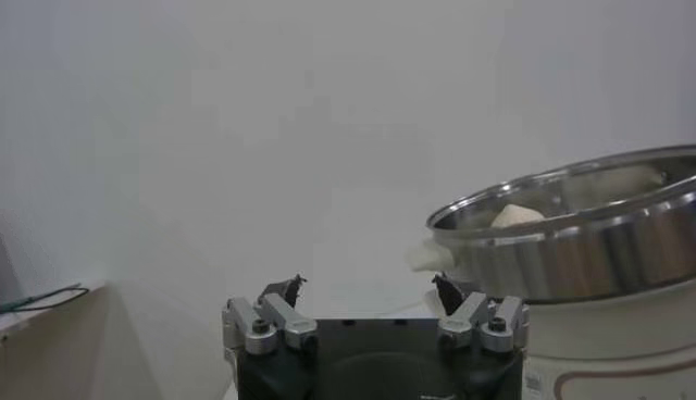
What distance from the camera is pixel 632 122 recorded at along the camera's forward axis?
0.77m

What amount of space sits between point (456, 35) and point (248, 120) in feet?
1.46

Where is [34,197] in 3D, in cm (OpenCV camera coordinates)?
(-60.7, -1.7, 68.7)

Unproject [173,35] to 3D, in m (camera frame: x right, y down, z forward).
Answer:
(-0.328, -0.319, 0.667)

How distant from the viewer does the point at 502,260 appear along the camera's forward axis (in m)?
0.32

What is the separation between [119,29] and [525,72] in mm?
803

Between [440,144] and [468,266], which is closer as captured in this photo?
[468,266]

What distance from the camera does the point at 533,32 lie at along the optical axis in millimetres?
739

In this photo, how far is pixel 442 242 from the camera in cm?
37.6

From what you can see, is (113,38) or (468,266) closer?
(468,266)

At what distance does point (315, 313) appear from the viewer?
2.435 feet

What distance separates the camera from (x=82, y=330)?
2.338ft

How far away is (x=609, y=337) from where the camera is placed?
11.56 inches

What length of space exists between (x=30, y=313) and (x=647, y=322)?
0.86 meters

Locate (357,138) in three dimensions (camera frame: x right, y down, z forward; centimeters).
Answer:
(1.8, -13.3, 71.2)

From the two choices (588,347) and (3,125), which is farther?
(3,125)

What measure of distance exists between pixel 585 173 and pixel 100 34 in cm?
84.9

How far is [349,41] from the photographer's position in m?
0.69

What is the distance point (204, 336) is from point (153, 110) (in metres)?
0.46

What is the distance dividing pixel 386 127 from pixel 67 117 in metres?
0.61

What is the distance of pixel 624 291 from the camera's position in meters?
0.28
